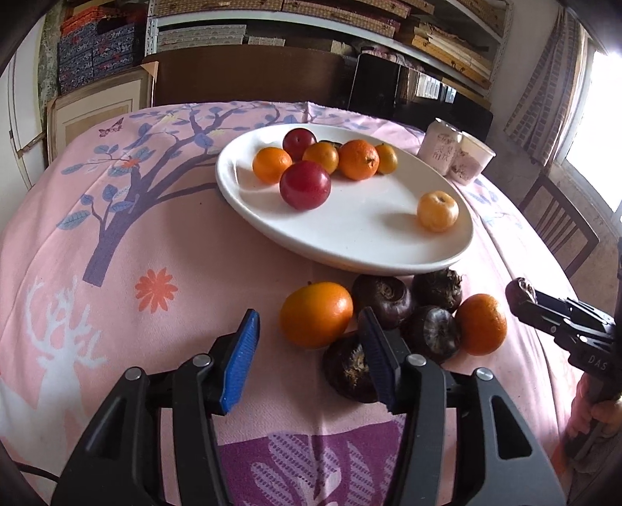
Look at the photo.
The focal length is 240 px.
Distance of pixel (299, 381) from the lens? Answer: Close to 12 cm.
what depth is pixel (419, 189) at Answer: 26 cm from the camera.
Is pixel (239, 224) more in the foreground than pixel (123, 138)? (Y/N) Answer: Y.
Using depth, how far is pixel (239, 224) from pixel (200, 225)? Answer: approx 3 cm
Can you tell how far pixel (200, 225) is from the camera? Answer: It's 17 cm away.
